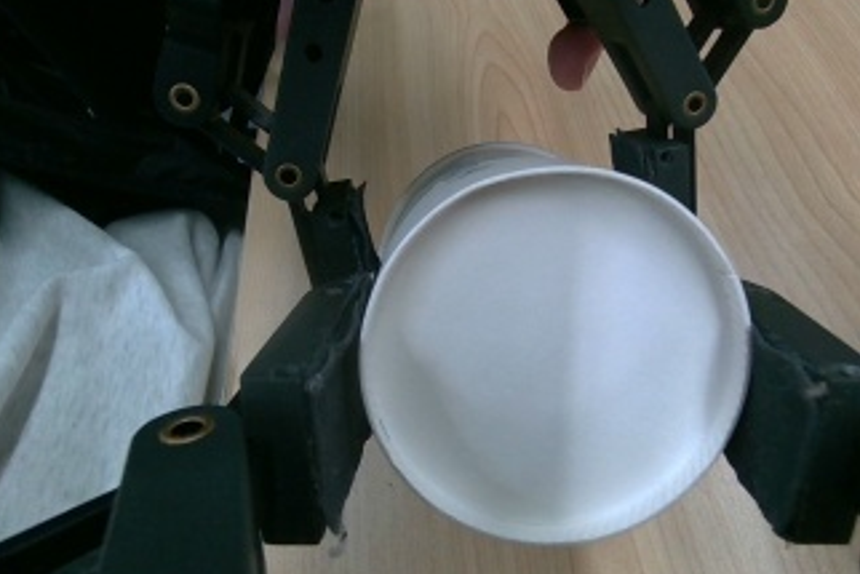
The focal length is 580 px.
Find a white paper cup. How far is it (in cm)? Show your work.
Position in the image: (554, 348)
Endpoints: (372, 301), (742, 408)
Size in pixels = √((742 − 372)² + (408 − 301)²) = 385 px
Physical size ≈ 5.3 cm
Depth = focal length × physical size ÷ size in pixels = 580 × 5.3 ÷ 385 = 8.0 cm
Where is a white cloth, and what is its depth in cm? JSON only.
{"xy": [78, 311], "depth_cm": 21.7}
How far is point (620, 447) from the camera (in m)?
0.081
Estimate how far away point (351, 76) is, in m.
0.317
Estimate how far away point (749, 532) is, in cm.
17.0
